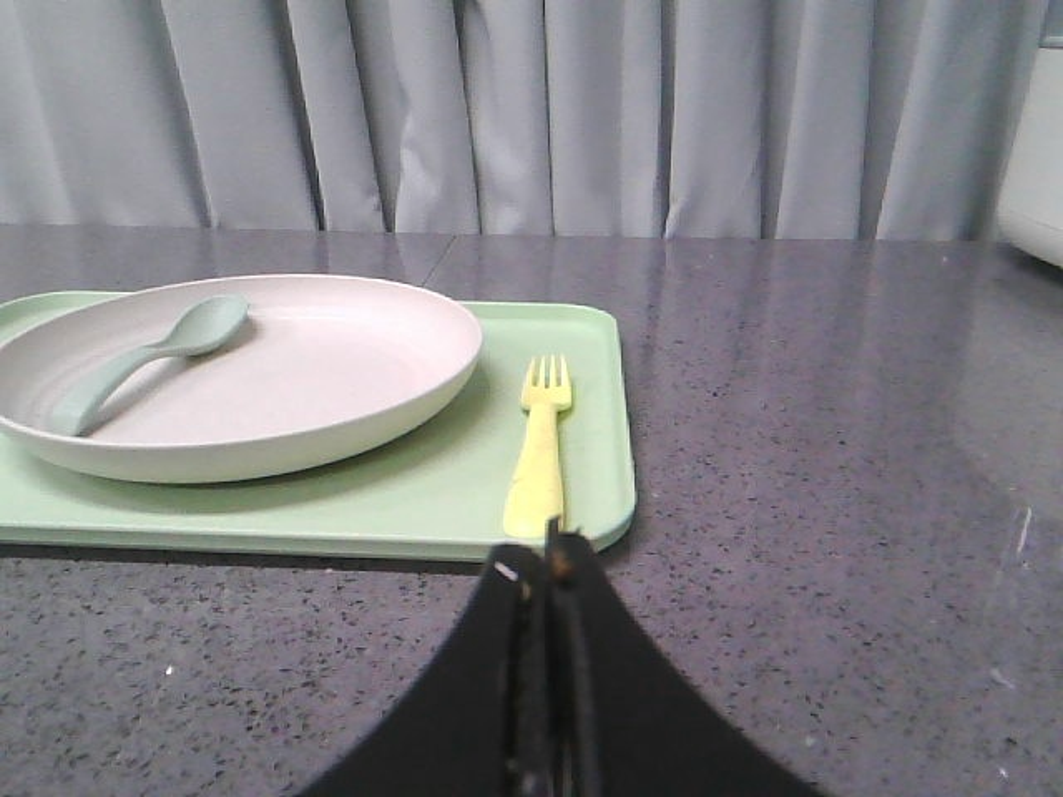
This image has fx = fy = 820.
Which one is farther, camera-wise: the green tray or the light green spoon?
The light green spoon.
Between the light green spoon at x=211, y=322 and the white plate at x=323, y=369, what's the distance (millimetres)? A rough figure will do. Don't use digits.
Seventy-six millimetres.
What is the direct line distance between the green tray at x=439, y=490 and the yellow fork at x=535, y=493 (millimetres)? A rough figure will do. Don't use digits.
Forty-two millimetres.
